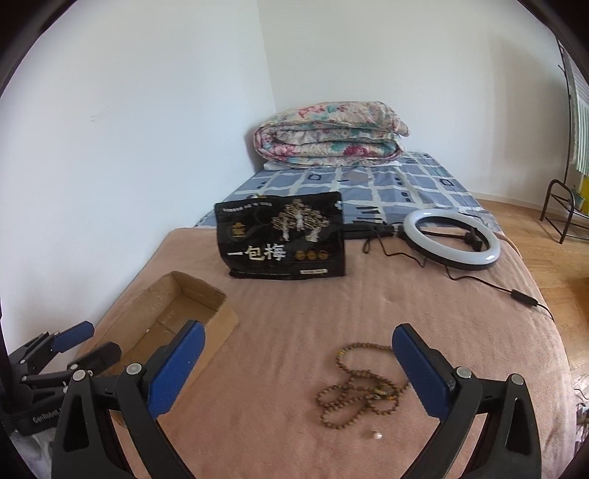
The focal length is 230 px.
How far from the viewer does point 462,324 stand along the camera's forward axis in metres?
0.274

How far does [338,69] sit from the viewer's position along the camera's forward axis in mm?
1056

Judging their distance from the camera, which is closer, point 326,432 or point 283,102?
point 326,432

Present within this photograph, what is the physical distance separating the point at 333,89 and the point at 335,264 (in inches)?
52.48

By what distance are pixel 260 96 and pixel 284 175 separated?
23.42 inches

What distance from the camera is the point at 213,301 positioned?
1.184ft

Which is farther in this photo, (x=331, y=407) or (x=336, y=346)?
(x=336, y=346)

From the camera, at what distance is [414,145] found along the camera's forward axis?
1.242 m

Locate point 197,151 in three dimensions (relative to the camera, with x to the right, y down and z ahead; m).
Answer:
(-0.360, -0.379, 0.704)

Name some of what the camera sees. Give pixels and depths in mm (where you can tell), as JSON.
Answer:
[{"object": "pink blanket", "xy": [295, 313], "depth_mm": 356}, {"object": "brown bead necklace", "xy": [359, 387]}]

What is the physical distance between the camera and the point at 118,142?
1.281 feet

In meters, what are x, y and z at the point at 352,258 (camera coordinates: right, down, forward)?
(0.112, 0.005, 0.450)

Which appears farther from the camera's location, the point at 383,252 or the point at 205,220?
the point at 205,220

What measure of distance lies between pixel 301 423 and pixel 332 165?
3.449 ft

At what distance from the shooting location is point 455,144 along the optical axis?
113.3 cm

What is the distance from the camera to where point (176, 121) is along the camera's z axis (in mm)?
573

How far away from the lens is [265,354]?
301 millimetres

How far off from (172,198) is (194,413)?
0.616 metres
